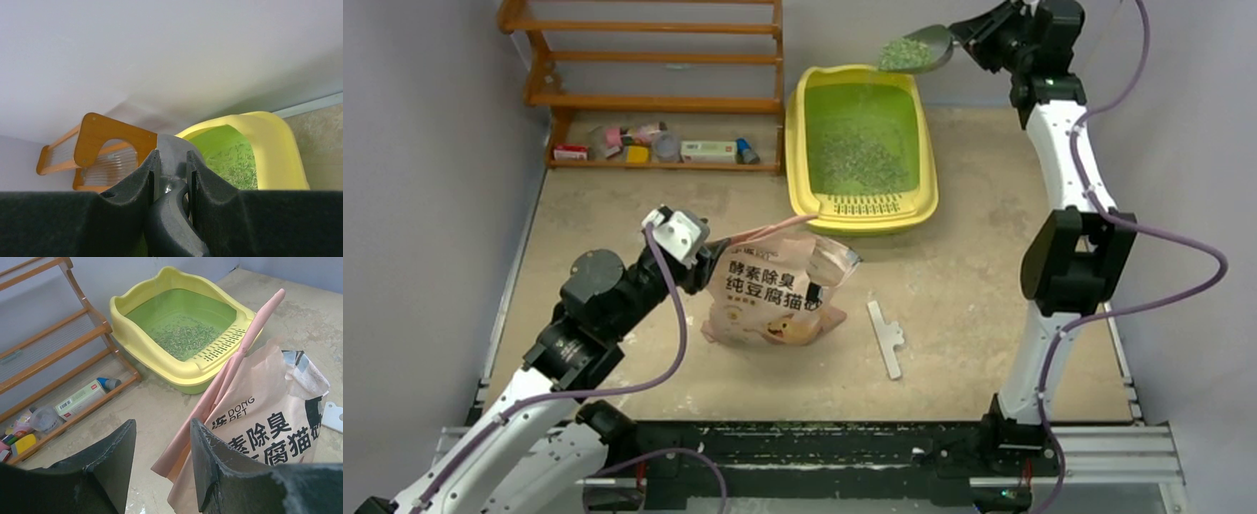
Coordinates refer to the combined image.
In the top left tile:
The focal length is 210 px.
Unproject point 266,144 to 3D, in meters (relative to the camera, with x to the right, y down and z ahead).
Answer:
(0.126, 0.019, 0.290)

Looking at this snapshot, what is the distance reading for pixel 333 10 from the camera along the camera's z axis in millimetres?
223

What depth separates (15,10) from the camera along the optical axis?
0.256m

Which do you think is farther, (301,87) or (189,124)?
(189,124)

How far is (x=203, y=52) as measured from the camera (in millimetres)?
302

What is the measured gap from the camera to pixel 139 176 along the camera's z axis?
9.4 cm

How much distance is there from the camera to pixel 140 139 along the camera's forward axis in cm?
47.7

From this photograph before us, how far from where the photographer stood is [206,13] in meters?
0.237

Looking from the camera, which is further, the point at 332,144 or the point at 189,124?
the point at 189,124

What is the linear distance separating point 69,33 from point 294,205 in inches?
13.06

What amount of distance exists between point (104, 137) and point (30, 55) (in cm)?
18.4

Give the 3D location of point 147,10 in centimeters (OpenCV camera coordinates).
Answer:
(-3.1, -13.9, 23.9)

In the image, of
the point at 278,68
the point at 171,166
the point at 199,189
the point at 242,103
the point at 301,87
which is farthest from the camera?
the point at 242,103

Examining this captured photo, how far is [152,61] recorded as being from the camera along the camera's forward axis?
33.0cm

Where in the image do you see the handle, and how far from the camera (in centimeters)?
(172, 155), 14.9 centimeters

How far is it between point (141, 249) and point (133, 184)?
2.5 cm

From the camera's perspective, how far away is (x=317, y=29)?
9.76 inches

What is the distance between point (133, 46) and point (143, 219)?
0.273 meters
